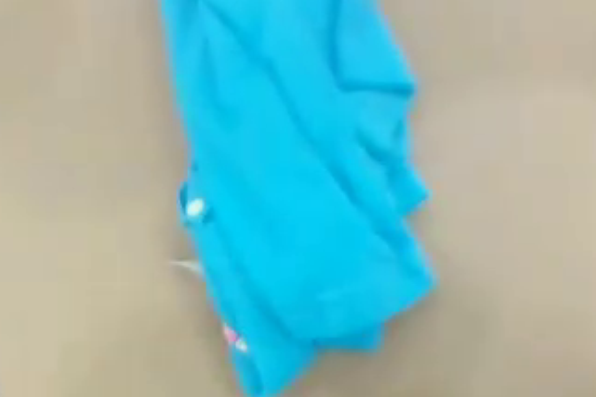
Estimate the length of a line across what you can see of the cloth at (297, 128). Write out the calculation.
True size ≈ 14.2 cm
Endpoints: (188, 140), (406, 118)
Size in the image = sqrt((406 - 188)^2 + (140 - 118)^2) = 219 px
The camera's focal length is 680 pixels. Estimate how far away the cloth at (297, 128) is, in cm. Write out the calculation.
Depth = focal length * true size / size in the image = 680 * 14.2 / 219 = 44.1 cm
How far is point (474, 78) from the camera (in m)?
0.448
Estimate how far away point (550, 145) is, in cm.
44.9
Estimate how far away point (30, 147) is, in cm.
45.6
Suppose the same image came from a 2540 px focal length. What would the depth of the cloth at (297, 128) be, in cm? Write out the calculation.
Depth = focal length * true size / size in the image = 2540 * 14.2 / 219 = 164.7 cm
